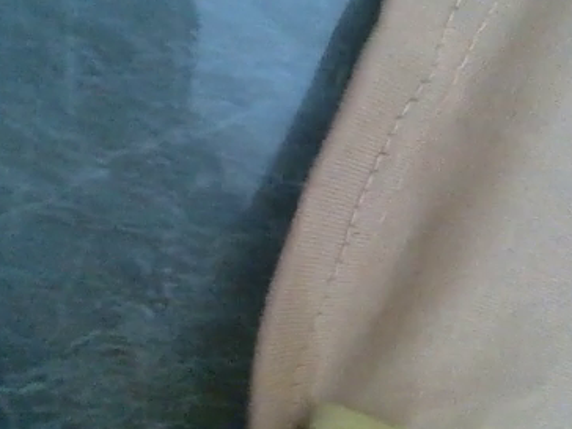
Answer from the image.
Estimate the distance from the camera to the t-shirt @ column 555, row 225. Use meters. 0.099
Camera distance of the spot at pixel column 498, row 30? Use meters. 0.088
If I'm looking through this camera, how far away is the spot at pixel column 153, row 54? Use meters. 0.073
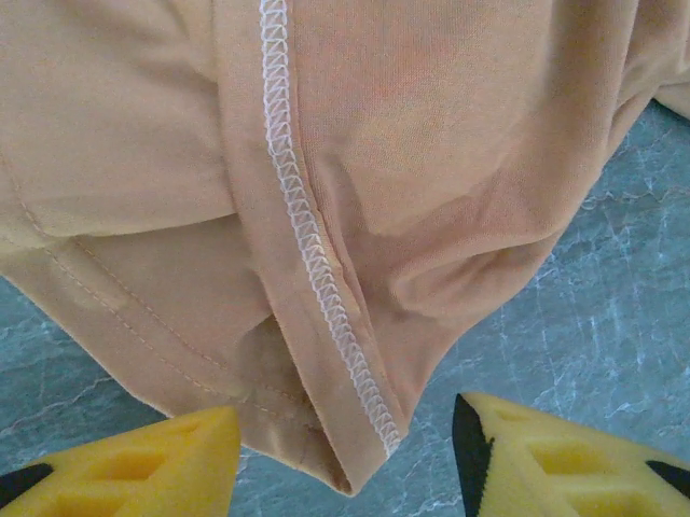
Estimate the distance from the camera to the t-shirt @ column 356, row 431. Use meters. 0.117
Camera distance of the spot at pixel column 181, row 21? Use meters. 0.099
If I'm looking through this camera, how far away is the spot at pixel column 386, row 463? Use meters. 0.138
